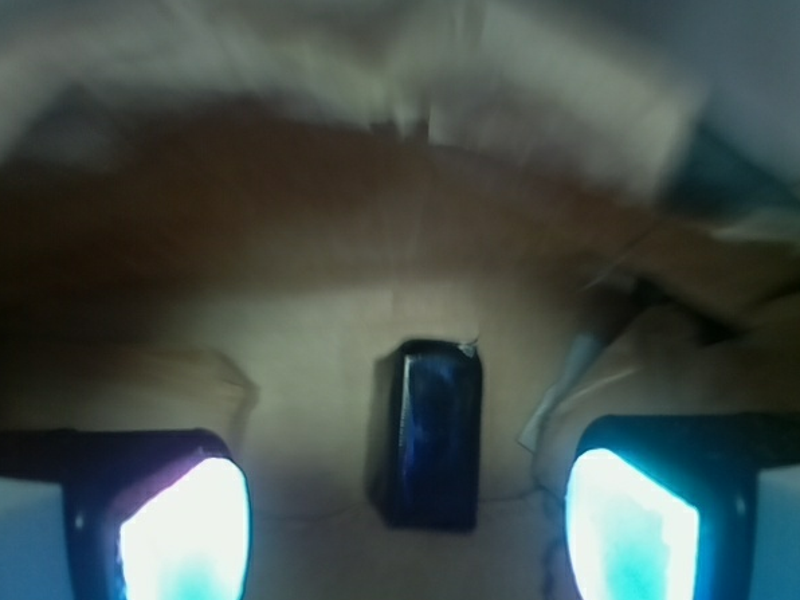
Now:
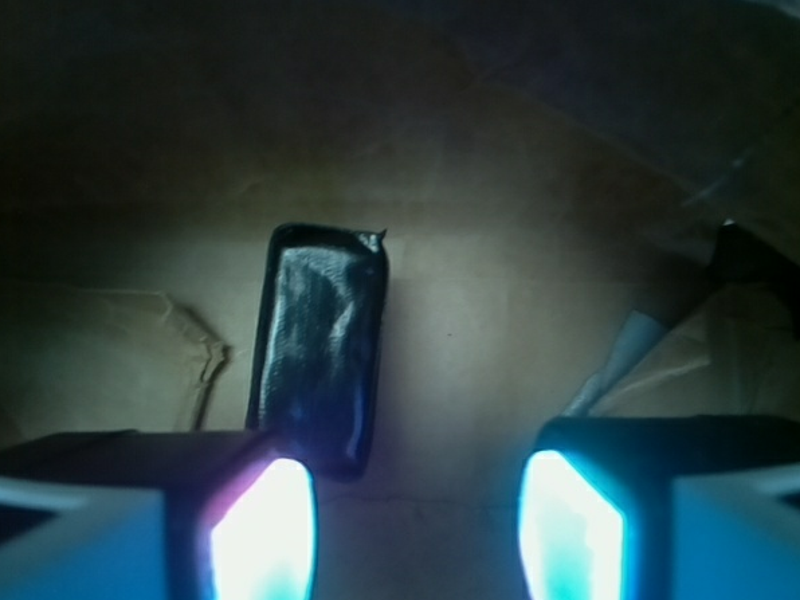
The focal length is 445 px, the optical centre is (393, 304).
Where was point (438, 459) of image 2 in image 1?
hidden
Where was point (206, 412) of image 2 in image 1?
[242, 442]
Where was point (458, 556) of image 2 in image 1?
[456, 541]
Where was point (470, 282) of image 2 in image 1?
[447, 320]
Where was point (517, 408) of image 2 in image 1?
[492, 418]
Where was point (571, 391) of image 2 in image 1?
[533, 401]
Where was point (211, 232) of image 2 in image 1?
[236, 295]
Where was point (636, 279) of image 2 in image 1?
[577, 308]
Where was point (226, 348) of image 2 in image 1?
[255, 389]
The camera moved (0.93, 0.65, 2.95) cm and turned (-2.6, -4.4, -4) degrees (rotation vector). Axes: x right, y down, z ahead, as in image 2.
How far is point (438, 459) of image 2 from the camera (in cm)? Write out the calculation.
In image 1: hidden, so can't triangulate
Estimated depth ≈ 11.6 cm
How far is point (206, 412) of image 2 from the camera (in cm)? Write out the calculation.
In image 1: (242, 442)
Lens distortion: small
Corrected for the turn = (242, 442) rotated by (2.6, 4.4, 4) degrees = (273, 408)
Disparity in x = 273 - 206 = 67 px
Pixels from centre = 273 - 393 = -120 px
Depth = (focal length · move right - pixels from centre · move ahead) / disparity = (445 · 0.93 - (-120) · 2.95) / 67 = (413.85 - (-354)) / 67 = 767.85 / 67 = 11.5 cm
